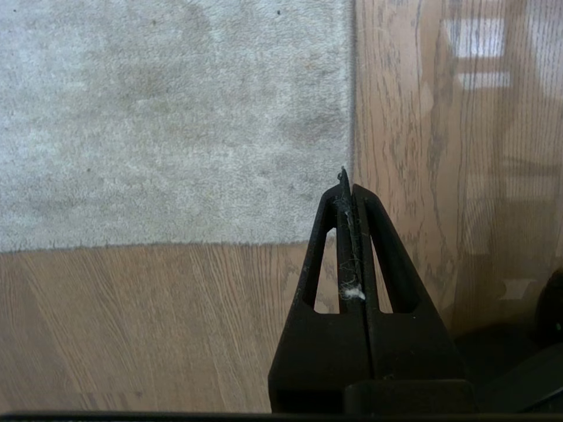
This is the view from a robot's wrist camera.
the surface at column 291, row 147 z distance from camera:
45.8 cm
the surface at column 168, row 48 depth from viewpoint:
44.2 cm
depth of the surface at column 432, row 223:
49.4 cm
